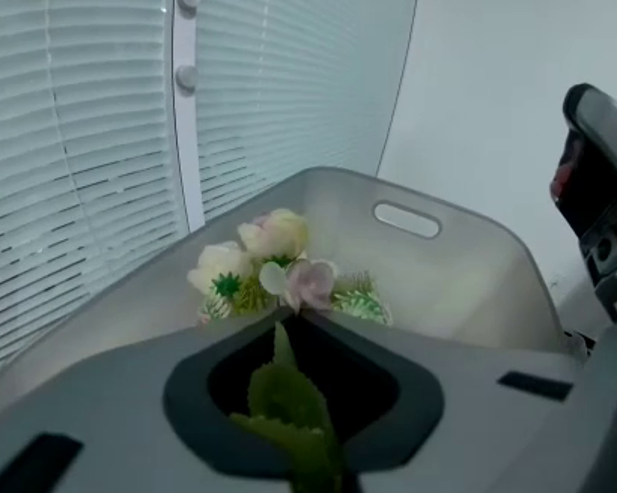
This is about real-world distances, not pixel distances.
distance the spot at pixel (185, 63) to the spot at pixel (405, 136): 47.1 inches
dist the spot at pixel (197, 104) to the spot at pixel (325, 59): 14.3 inches
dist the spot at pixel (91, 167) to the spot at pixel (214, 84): 8.4 inches
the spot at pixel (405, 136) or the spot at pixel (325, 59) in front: the spot at pixel (325, 59)
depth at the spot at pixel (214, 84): 10.7 inches
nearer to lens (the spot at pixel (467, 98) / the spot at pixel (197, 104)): the spot at pixel (197, 104)
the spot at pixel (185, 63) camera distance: 8.5 inches
